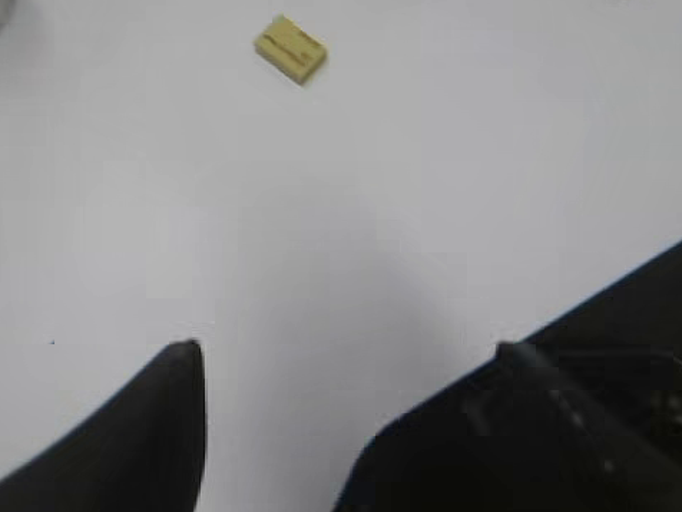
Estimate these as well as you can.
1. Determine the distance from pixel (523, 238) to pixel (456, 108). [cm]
The vector from pixel (523, 238) to pixel (456, 108) has a length of 7.3 centimeters.
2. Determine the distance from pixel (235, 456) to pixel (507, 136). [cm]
The vector from pixel (235, 456) to pixel (507, 136) has a length of 19.8 centimeters.
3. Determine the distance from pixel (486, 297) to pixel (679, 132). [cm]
The vector from pixel (486, 297) to pixel (679, 132) has a length of 13.3 centimeters.
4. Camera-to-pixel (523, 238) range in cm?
Looking through the camera, pixel (523, 238) is about 34.0 centimeters away.
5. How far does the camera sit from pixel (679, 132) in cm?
The depth of pixel (679, 132) is 35.6 centimeters.
